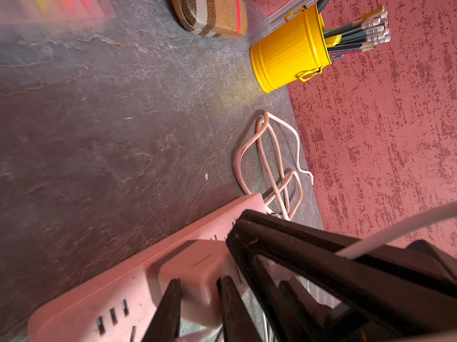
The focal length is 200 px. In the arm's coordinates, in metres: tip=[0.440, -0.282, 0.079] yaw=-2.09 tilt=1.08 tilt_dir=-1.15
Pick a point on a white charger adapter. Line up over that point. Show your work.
White charger adapter: pixel (196, 268)
Where the gripper would land: (201, 287)
Offset right in the picture ≈ -0.002 m
Offset up in the picture ≈ 0.007 m
Picture right, in the arm's axes = (cos(yaw), sin(yaw)) = (cos(-2.09), sin(-2.09)) = (-0.496, -0.868)
Picture up, in the arm's axes = (-sin(yaw), cos(yaw)) = (0.868, -0.496)
Move = offset right × picture right + offset up × picture up = -0.002 × (-0.496, -0.868) + 0.007 × (0.868, -0.496) = (0.007, -0.002) m
New position = tip + move = (0.440, -0.282) + (0.007, -0.002) = (0.447, -0.284) m
Distance to move = √(0.007² + (-0.002)²) = 0.007 m
Lined up before the move (within 0.02 m)? 0.007 < 0.02, so yes
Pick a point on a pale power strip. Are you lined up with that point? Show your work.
Pale power strip: pixel (91, 305)
Where the gripper would land: (201, 287)
Offset right in the picture ≈ -0.034 m
Offset up in the picture ≈ -0.008 m
Picture right, in the arm's axes = (cos(yaw), sin(yaw)) = (cos(-2.09), sin(-2.09)) = (-0.496, -0.868)
Picture up, in the arm's axes = (-sin(yaw), cos(yaw)) = (0.868, -0.496)
Move = offset right × picture right + offset up × picture up = -0.034 × (-0.496, -0.868) + (-0.008) × (0.868, -0.496) = (0.010, 0.033) m
New position = tip + move = (0.440, -0.282) + (0.010, 0.033) = (0.450, -0.249) m
Distance to move = √(0.010² + 0.033²) = 0.034 m
Lined up (within 0.02 m)? 0.034 ≥ 0.02, so no
